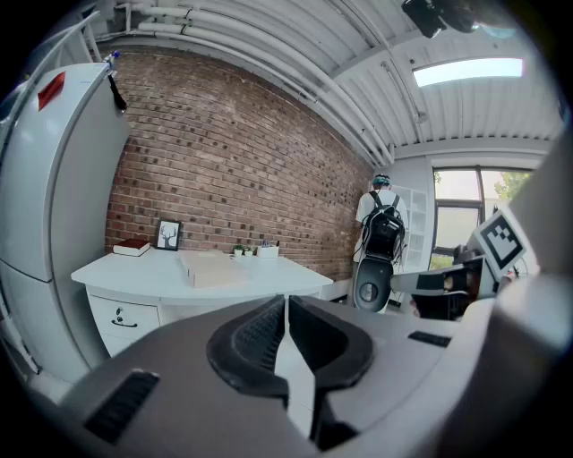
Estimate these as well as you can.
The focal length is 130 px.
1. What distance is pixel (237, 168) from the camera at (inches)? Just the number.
39.6
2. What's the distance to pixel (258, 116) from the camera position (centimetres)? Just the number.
104.6
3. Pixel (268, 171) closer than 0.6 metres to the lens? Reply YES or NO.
NO
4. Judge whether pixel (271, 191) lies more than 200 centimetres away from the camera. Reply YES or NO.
NO
